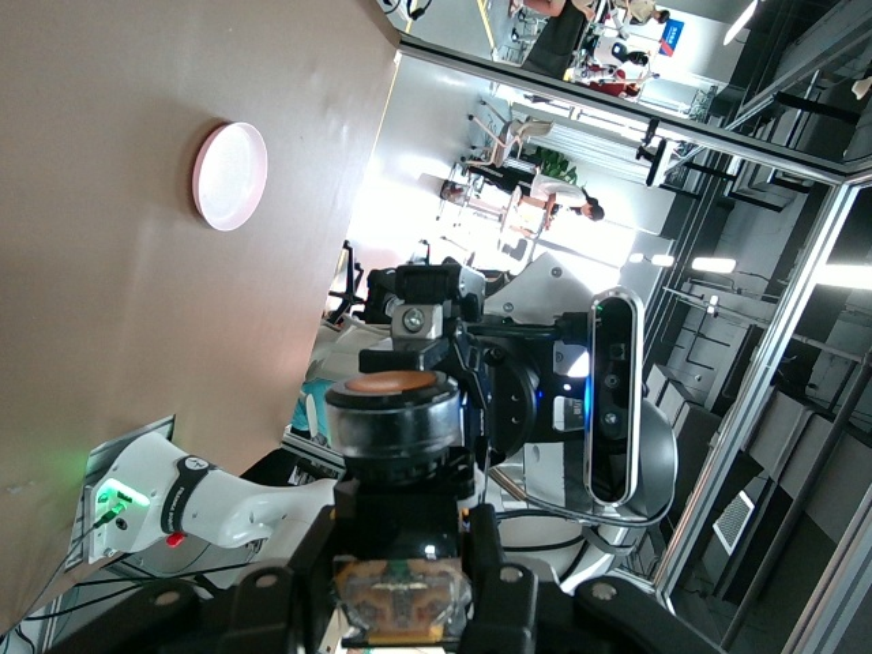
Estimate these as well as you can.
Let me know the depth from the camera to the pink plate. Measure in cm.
87.0
